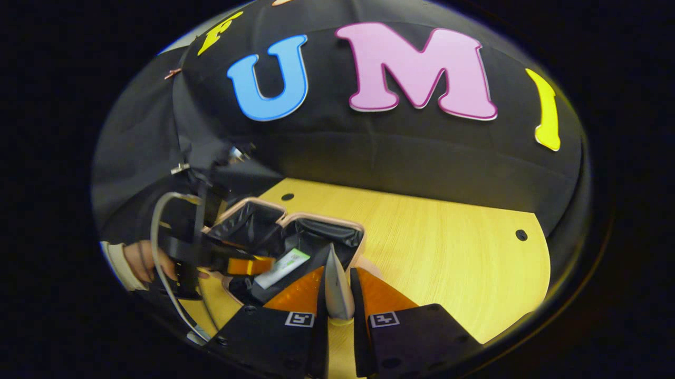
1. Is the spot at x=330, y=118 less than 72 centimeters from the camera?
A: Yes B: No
A: Yes
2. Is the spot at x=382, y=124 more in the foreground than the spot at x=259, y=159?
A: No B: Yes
B: Yes
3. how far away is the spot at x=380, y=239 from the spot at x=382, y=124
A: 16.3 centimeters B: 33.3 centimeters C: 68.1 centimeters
B: 33.3 centimeters
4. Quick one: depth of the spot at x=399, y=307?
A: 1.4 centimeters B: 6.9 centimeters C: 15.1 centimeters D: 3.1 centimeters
B: 6.9 centimeters
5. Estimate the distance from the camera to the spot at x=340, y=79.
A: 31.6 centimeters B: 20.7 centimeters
A: 31.6 centimeters
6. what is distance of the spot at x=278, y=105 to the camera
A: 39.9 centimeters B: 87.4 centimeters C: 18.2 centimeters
A: 39.9 centimeters
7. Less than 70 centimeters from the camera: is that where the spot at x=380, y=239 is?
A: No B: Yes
B: Yes
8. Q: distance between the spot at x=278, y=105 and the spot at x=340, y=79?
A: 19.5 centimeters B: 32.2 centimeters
A: 19.5 centimeters
